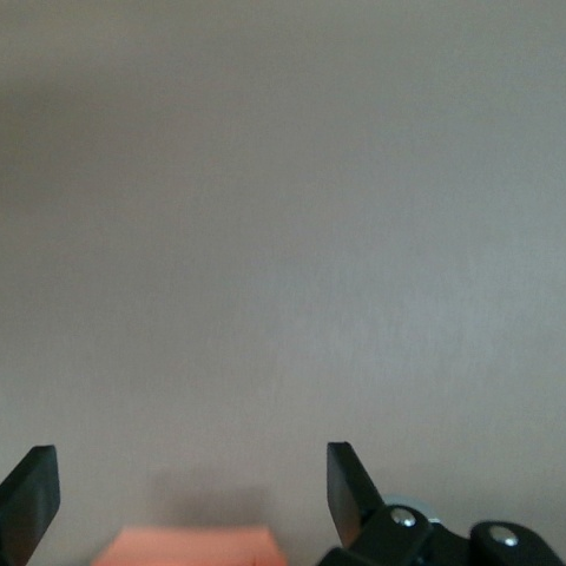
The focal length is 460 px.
Operator: What distance lies between the orange block located at x=241, y=545 and the tips of the gripper? I need it in inches. Leave out the unit.
Robot: 2.6
